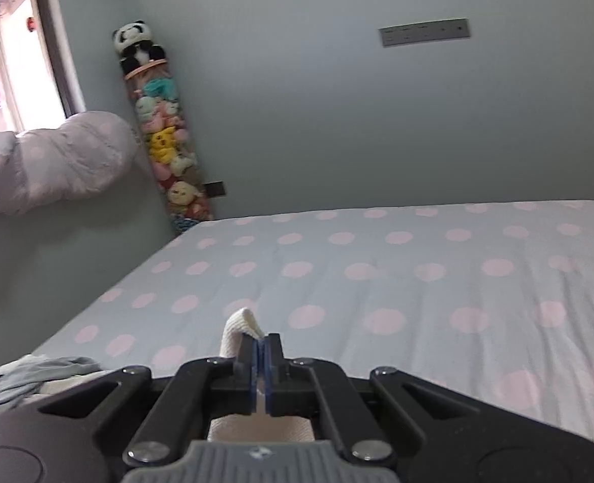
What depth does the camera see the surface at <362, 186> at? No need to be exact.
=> ~6 feet
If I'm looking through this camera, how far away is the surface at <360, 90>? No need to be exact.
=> ~6 feet
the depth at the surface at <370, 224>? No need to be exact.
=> ~3 feet
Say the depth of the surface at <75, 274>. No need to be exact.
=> ~5 feet
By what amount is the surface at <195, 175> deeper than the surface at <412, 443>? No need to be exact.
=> ~7 feet
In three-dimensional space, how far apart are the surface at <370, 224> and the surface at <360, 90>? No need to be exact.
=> ~3 feet
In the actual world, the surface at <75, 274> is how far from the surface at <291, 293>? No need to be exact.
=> ~4 feet
